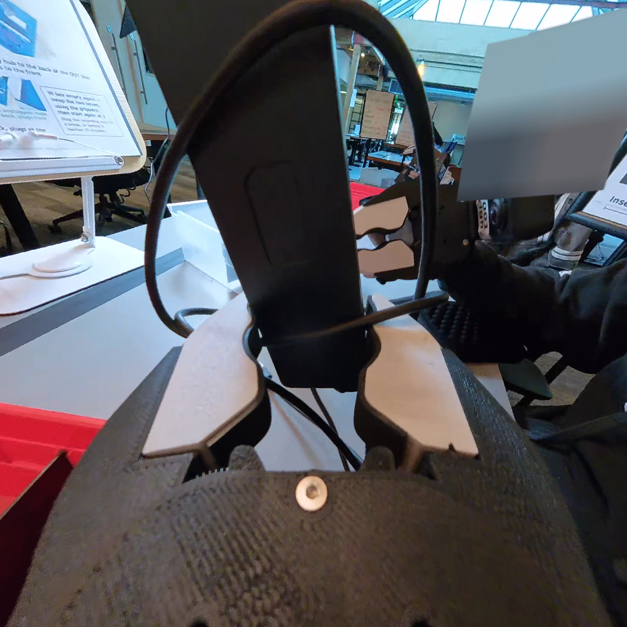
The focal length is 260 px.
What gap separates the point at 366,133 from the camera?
2.24 meters

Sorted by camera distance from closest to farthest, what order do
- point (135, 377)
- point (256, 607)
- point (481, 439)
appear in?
point (256, 607) < point (481, 439) < point (135, 377)

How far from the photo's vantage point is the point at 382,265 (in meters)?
0.25

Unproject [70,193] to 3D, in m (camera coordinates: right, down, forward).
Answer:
(-2.416, -1.189, 2.614)

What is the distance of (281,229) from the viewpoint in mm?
85

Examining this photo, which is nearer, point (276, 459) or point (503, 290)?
point (276, 459)

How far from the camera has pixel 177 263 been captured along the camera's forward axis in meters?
0.50

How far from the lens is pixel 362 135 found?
224.3 cm

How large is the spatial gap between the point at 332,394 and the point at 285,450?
84mm

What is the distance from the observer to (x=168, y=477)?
0.182 feet

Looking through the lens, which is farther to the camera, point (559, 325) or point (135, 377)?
point (559, 325)

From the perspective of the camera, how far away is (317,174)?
75 mm

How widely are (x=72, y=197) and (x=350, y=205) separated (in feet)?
11.76

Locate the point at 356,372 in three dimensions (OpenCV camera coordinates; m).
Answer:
(0.020, 0.027, 0.122)

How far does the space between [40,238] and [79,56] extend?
221.4cm

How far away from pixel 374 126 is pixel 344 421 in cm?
262.6

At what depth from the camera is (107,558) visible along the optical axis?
0.04 meters

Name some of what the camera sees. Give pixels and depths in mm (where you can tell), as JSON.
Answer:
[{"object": "black rubber cable", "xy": [163, 190]}, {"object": "white stand", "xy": [64, 85], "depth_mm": 353}, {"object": "pale grey table", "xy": [85, 356], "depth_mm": 300}, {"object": "long black slab-shaped USB hub", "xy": [281, 203], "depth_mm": 80}]
